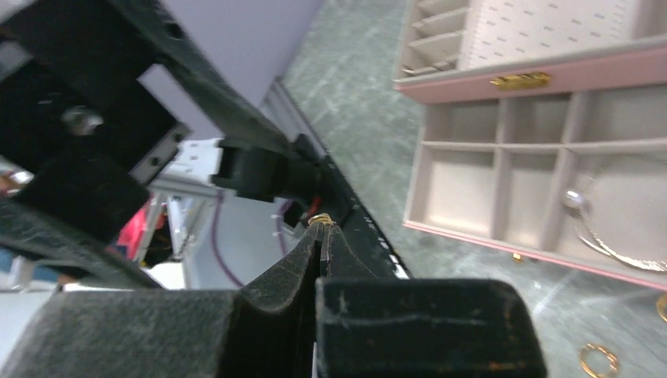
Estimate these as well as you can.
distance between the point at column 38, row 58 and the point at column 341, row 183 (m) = 0.360
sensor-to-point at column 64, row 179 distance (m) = 0.167
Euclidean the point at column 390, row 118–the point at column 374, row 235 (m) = 0.149
